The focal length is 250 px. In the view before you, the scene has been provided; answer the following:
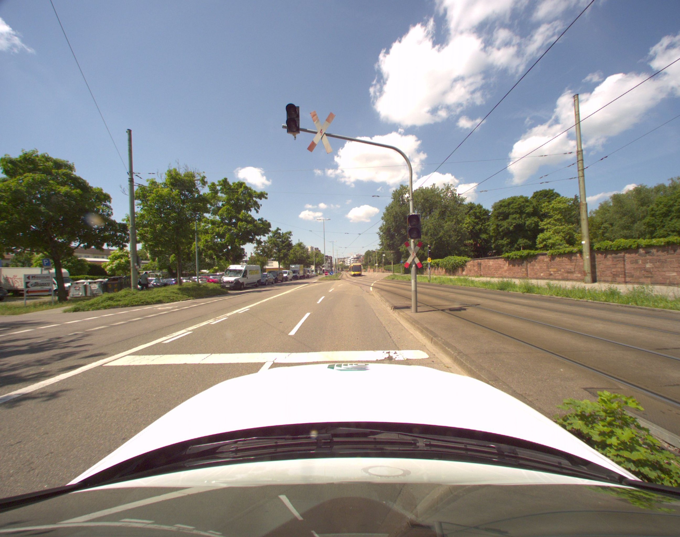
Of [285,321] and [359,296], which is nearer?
[285,321]

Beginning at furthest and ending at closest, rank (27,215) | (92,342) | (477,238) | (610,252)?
(477,238), (27,215), (610,252), (92,342)

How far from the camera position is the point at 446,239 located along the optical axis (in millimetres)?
43363

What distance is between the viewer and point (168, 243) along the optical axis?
17.6 metres

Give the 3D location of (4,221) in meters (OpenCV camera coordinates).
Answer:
(-20.03, -2.65, 14.96)

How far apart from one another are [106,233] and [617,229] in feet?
282

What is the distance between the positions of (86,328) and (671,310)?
16.4 metres

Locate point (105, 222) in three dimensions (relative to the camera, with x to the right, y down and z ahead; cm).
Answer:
(-1775, -328, 1885)

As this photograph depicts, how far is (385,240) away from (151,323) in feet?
163

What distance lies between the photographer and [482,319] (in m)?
6.54

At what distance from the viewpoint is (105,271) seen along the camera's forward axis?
137 feet

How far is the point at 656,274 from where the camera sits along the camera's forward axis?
38.6 ft

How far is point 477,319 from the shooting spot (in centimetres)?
662

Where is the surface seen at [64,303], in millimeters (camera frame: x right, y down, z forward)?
(-18015, 2310, 16363)

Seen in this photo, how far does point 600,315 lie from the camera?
21.8 ft

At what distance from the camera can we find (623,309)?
24.1 ft

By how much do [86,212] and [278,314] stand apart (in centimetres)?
1829

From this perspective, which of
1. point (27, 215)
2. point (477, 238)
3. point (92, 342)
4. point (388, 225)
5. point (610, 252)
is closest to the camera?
point (92, 342)

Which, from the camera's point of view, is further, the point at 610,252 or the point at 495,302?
the point at 610,252

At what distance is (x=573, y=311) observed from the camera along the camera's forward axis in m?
7.31

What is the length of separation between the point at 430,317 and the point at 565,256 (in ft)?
50.8

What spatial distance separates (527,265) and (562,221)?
59.8m
